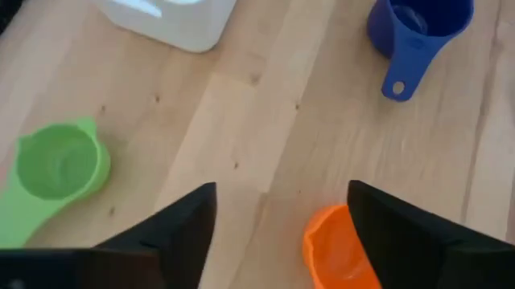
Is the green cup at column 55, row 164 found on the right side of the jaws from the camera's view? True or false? false
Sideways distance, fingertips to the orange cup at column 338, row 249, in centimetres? 6.0 cm right
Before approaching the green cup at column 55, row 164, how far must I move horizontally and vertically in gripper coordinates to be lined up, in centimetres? 18.1 cm left, then 3.2 cm down
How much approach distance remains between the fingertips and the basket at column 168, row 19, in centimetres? 13.9 cm
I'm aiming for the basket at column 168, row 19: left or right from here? left
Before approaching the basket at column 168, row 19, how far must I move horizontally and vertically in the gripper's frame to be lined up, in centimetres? 8.5 cm left, then 8.1 cm up
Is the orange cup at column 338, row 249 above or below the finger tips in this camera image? below
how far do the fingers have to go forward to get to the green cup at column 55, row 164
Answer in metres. 0.101 m
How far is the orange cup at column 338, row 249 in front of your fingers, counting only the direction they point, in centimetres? 9.1 cm
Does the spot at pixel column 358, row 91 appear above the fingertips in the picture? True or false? true
